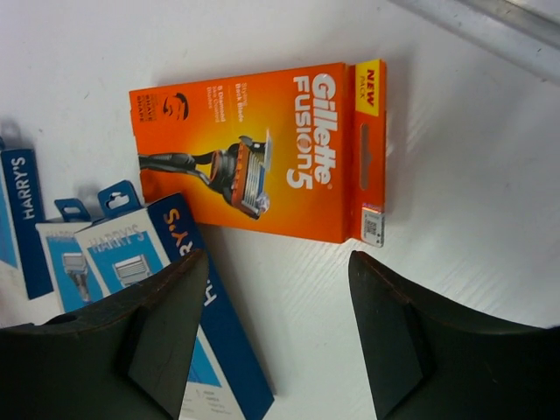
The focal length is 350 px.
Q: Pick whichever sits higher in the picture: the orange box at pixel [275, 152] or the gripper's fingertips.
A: The orange box at pixel [275, 152] is higher in the picture.
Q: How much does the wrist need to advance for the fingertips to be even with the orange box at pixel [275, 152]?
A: Looks like 7.9 cm.
